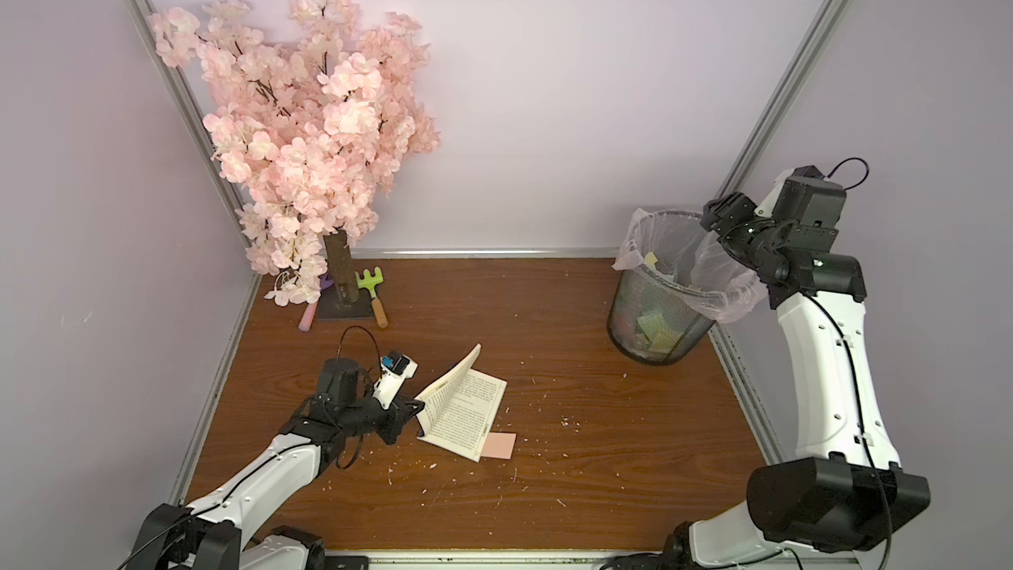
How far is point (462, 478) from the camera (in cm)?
85.8
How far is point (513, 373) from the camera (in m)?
1.005
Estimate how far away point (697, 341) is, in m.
0.975
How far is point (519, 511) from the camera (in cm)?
82.8
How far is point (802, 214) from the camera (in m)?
0.530
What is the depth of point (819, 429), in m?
0.434
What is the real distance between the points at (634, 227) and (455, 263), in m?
0.473
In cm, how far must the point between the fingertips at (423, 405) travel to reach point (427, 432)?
7.1
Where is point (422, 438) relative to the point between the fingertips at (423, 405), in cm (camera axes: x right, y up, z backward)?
-0.4, -7.8, -4.9
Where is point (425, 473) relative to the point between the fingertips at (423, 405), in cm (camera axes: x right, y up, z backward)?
0.4, -13.5, -1.9
